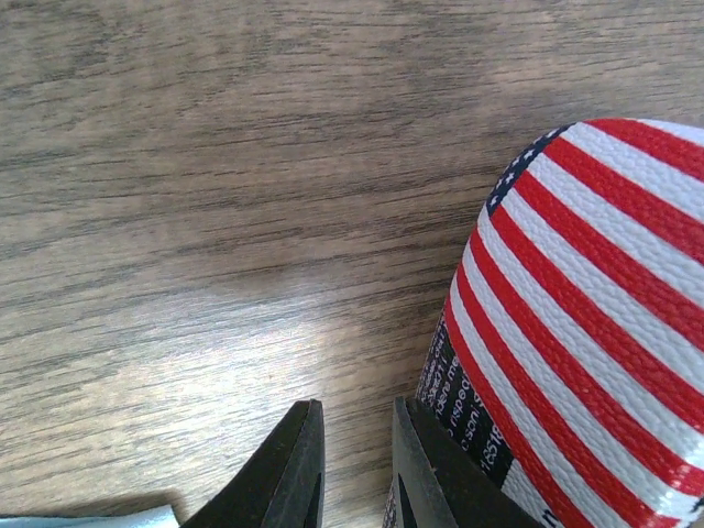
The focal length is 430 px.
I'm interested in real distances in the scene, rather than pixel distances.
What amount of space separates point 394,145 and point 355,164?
0.037 ft

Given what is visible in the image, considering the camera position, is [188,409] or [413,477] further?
[188,409]

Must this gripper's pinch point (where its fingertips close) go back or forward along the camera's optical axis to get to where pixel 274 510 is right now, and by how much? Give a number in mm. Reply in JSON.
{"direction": "back", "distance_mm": 42}

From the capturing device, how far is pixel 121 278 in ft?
0.349

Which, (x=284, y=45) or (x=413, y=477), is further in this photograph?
(x=284, y=45)

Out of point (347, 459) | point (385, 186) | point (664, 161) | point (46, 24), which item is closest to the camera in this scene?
point (664, 161)

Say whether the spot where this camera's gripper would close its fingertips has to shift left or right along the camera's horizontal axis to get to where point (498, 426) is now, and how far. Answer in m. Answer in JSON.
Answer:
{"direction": "right", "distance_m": 0.025}

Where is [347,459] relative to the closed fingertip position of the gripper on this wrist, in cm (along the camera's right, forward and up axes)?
(-0.4, 5.0, -3.0)

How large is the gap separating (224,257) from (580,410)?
0.282ft

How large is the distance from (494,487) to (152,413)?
10.0 centimetres

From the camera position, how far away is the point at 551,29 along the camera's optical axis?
0.113m

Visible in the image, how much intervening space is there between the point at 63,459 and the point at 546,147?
0.145m

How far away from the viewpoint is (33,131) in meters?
0.091

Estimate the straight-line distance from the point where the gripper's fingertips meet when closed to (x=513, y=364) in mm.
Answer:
37

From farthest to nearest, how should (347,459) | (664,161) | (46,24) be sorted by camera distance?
1. (347,459)
2. (46,24)
3. (664,161)

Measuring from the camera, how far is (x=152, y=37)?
0.299ft

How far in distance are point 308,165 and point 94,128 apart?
1.90 inches

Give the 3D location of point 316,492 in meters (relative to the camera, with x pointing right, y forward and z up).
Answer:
(-0.008, 0.084, -0.044)

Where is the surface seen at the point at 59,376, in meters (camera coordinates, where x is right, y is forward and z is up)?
(-0.077, 0.111, -0.028)

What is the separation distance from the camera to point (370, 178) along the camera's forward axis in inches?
4.49

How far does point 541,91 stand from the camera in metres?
0.118

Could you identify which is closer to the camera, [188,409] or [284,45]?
[284,45]

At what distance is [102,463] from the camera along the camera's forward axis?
122mm

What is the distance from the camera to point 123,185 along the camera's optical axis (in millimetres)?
99

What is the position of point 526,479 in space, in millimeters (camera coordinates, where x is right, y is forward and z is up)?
(28, 72, -35)

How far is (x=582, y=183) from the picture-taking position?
72 millimetres

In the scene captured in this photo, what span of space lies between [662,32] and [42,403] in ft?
0.650
